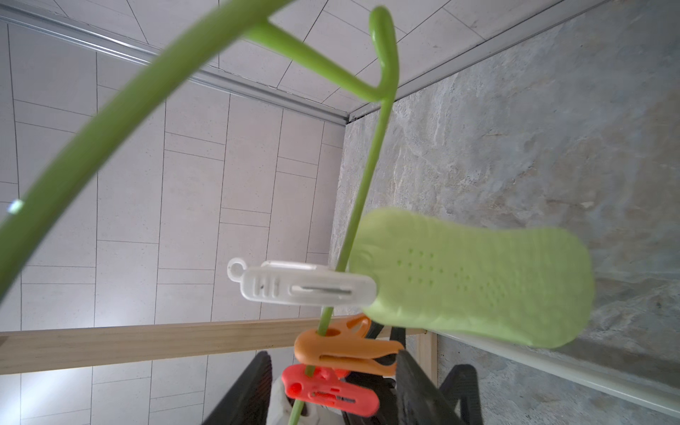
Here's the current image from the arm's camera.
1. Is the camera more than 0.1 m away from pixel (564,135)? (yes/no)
yes
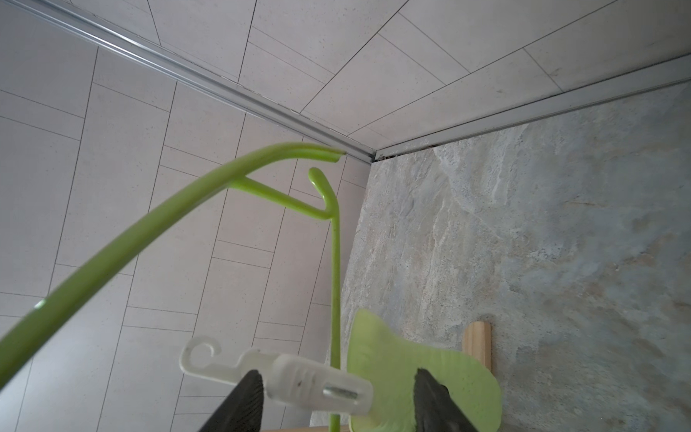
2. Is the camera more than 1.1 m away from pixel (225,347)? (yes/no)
no
